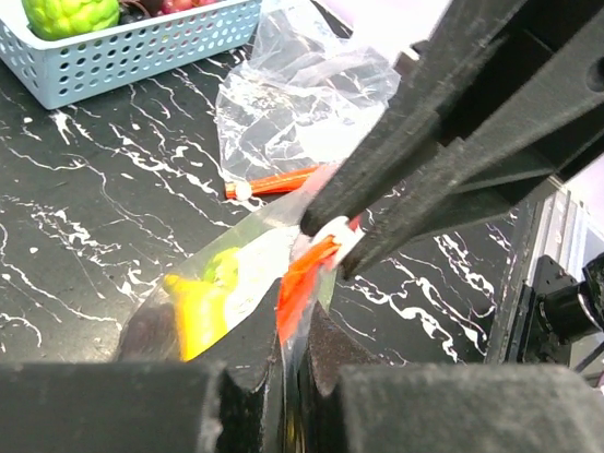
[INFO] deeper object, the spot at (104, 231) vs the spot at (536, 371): the spot at (104, 231)
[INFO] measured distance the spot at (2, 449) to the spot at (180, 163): 41 cm
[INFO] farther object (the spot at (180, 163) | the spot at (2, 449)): the spot at (180, 163)
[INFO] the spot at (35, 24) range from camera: 33 cm
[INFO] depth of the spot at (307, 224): 12 cm
